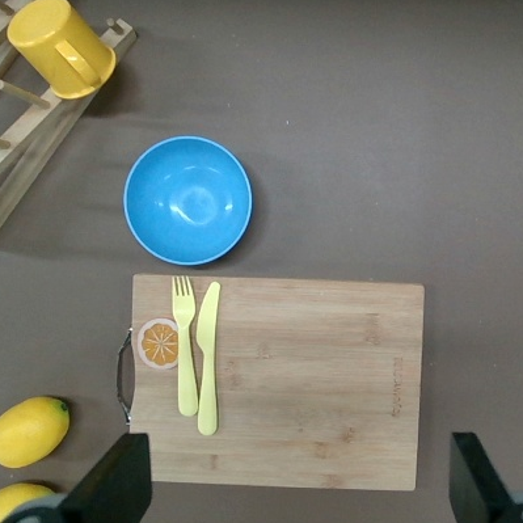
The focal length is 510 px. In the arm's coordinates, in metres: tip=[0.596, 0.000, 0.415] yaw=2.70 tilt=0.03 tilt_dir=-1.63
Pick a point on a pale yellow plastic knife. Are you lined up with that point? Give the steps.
Pale yellow plastic knife: pixel (207, 317)
Going straight down, the gripper lands at: (329, 286)
Offset right in the picture ≈ -0.138 m
Offset up in the picture ≈ -0.033 m
Picture right, in the arm's axes = (cos(yaw), sin(yaw)) = (cos(2.70), sin(2.70)) = (-0.904, 0.427)
Picture up, in the arm's axes = (-sin(yaw), cos(yaw)) = (-0.427, -0.904)
Move = offset right * picture right + offset up * picture up = -0.138 * (-0.904, 0.427) + (-0.033) * (-0.427, -0.904) = (0.139, -0.029) m
Target = tip + move = (0.596, 0.000) + (0.139, -0.029) = (0.735, -0.029) m
Distance to move = sqrt(0.139^2 + (-0.029)^2) = 0.142 m
Lined up (within 0.02 m)? 0.142 >= 0.02, so no
